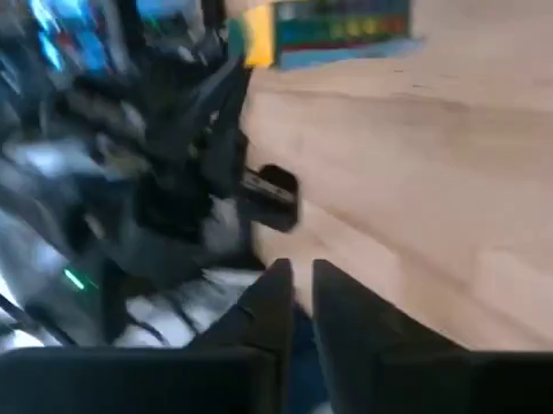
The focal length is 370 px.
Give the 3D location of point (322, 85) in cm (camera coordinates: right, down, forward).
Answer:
(4.7, -12.6, 38.8)

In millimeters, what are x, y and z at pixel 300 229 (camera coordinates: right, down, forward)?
(33, 32, 531)

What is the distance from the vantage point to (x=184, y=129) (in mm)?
232

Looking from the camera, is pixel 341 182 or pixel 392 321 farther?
pixel 341 182

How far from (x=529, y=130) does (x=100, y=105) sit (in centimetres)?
26.2

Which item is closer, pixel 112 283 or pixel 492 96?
pixel 492 96

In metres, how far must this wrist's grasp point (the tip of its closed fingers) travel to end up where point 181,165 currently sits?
0.17

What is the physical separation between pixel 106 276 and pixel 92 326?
0.115 feet

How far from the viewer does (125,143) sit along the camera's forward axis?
25.0 centimetres

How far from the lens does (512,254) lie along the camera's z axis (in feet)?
0.77

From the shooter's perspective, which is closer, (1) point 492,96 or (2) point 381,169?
(1) point 492,96

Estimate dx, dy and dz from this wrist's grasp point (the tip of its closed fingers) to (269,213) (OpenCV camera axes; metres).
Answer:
(-0.015, -0.015, 0.164)

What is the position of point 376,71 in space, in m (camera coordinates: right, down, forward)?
(0.082, -0.111, 0.308)

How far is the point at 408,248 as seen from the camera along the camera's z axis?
1.069 feet

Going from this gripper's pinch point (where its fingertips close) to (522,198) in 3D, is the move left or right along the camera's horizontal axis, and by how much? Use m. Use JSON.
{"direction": "right", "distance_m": 0.136}

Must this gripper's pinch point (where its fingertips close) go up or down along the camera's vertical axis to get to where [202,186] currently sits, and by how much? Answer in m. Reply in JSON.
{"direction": "up", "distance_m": 0.033}

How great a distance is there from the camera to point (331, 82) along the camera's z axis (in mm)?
371

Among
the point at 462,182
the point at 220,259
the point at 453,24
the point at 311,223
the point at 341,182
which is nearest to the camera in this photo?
the point at 453,24

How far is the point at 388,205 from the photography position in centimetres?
33.6

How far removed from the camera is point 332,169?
41.2 cm

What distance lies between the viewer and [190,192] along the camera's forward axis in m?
0.26

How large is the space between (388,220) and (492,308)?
0.11 metres

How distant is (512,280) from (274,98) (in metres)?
0.36

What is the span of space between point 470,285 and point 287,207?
14.6 centimetres

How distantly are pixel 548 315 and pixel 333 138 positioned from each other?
0.794ft

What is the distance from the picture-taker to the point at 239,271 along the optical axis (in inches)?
28.25

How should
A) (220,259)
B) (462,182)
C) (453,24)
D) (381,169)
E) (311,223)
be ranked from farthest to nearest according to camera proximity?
1. (220,259)
2. (311,223)
3. (381,169)
4. (462,182)
5. (453,24)
